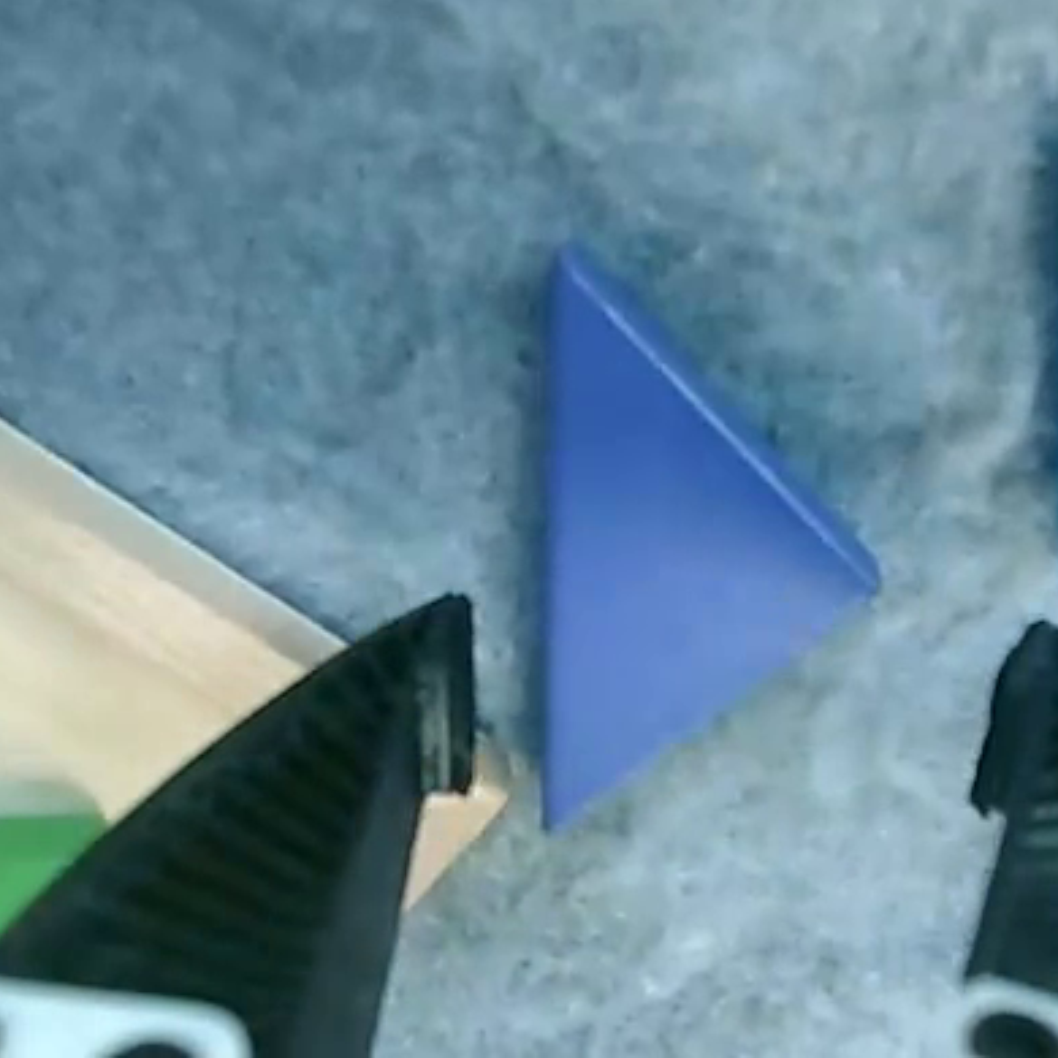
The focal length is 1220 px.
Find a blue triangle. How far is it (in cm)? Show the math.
Position in the image: (701, 571)
Edges: (549, 536), (861, 543)
Size in pixels = sqrt((861 - 549)^2 + (543 - 536)^2) = 312 px
Real size: about 3.2 cm
Depth = focal length * real size / size in pixels = 1220 * 3.2 / 312 = 12.5 cm
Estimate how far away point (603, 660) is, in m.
0.128
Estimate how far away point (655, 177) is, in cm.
12.1
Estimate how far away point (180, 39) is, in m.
0.118
